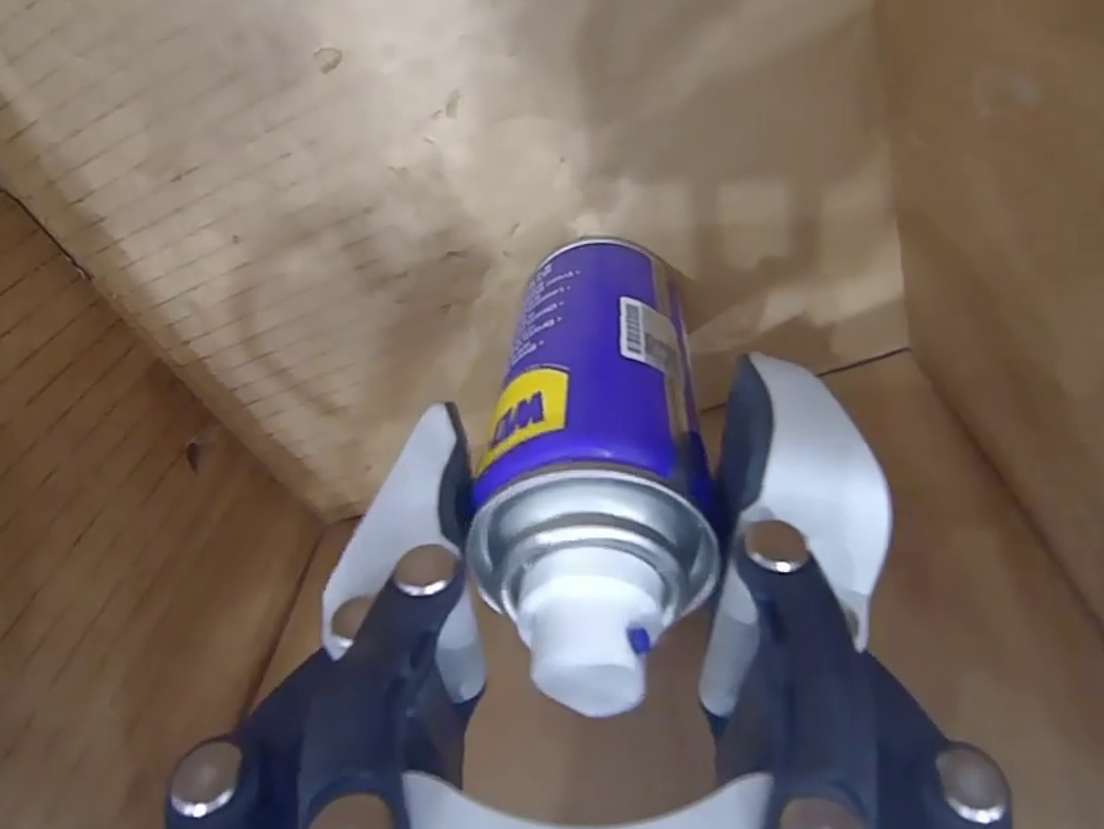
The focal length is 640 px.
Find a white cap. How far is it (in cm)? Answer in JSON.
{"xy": [585, 599], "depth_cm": 9.3}
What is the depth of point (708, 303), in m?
0.19
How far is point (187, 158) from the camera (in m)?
0.16
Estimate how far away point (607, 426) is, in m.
0.11
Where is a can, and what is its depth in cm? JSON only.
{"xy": [590, 541], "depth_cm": 9.8}
